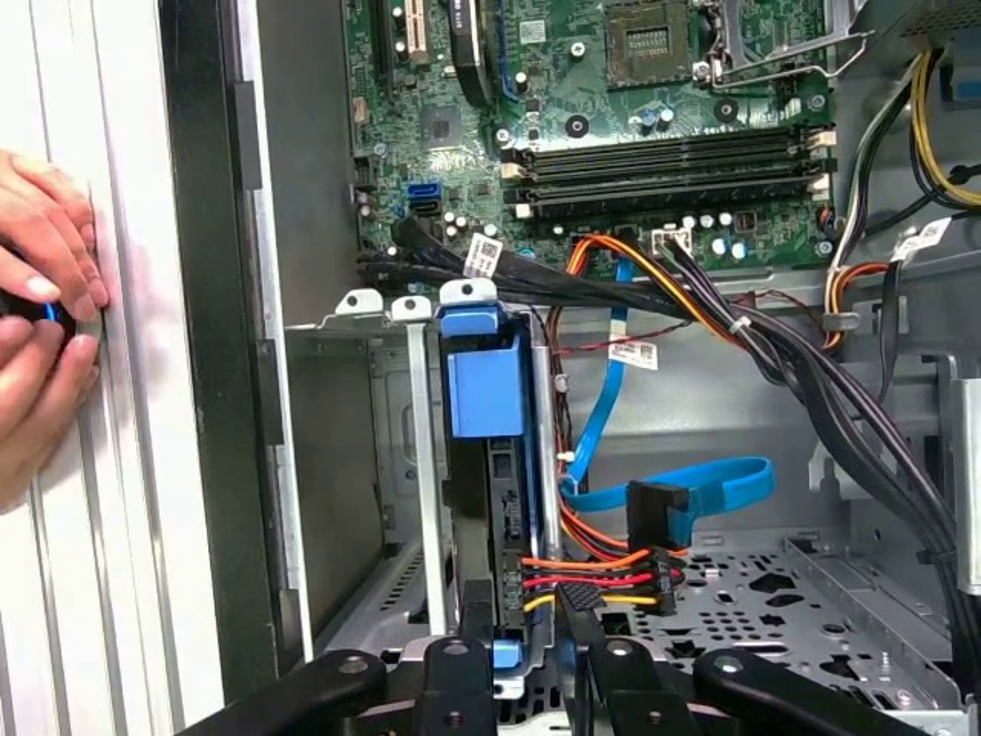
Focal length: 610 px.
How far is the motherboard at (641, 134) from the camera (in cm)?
30.4
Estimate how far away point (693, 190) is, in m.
0.287
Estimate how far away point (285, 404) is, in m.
0.182
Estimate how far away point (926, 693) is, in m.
0.190
